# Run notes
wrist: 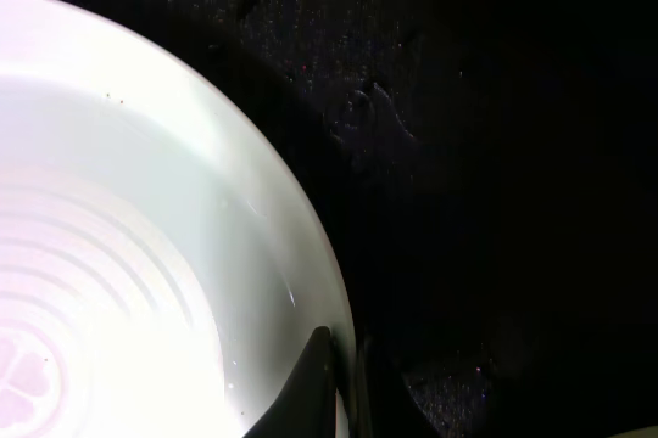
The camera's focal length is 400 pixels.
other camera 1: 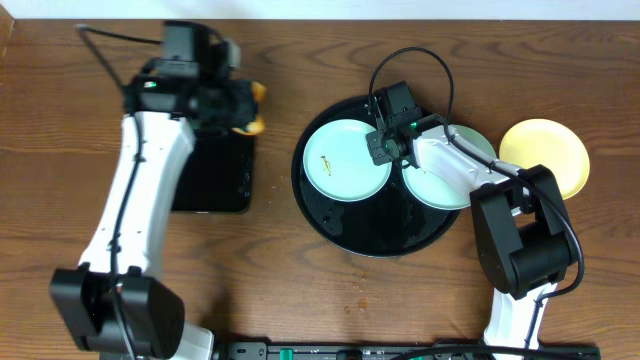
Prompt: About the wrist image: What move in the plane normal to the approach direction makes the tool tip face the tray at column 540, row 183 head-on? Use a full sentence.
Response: The end effector points straight at the tray at column 540, row 183 after shifting 2.1 inches to the right and 1.4 inches up.

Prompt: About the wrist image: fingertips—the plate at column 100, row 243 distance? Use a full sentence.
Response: Distance from the claw tips to the plate at column 100, row 243 is estimated at 2.7 inches.

